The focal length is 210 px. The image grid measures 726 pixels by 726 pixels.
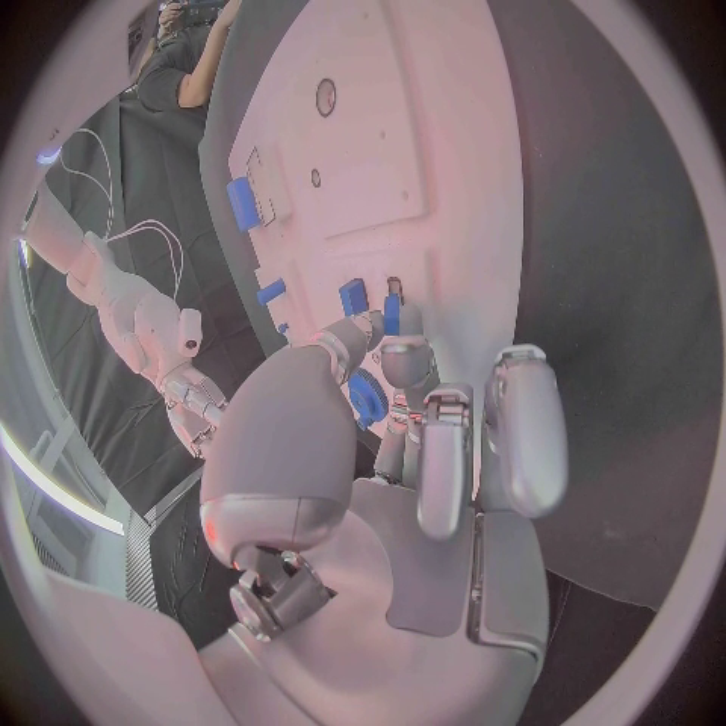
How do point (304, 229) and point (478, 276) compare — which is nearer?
point (478, 276)

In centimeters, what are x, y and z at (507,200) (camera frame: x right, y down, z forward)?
(6.4, -6.0, 6.7)

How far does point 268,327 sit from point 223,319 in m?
0.692

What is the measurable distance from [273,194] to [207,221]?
3.087 feet

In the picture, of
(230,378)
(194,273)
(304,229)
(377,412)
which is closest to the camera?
(304,229)

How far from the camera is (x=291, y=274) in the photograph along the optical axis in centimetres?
22.6

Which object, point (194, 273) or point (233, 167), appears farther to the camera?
point (194, 273)

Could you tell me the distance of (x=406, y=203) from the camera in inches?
3.81

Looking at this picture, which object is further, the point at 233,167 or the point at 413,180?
the point at 233,167

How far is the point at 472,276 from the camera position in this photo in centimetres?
9.8

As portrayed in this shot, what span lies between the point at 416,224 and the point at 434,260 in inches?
0.79

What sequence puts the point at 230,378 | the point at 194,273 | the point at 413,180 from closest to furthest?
the point at 413,180, the point at 194,273, the point at 230,378

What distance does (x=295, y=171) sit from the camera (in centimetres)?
14.3

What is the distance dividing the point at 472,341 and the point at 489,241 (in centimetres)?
5.0

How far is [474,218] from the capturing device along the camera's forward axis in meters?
0.082

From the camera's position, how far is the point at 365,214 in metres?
0.118

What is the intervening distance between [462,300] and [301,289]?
0.191m

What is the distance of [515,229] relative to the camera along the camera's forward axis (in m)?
0.071

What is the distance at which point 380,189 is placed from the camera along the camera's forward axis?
102 millimetres

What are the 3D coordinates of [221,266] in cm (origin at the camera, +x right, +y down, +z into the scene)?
(-73.2, -40.1, 83.9)

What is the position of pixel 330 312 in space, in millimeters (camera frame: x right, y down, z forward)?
(-39, -46, 217)

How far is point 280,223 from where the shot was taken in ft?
0.678

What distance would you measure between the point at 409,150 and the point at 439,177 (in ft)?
0.062
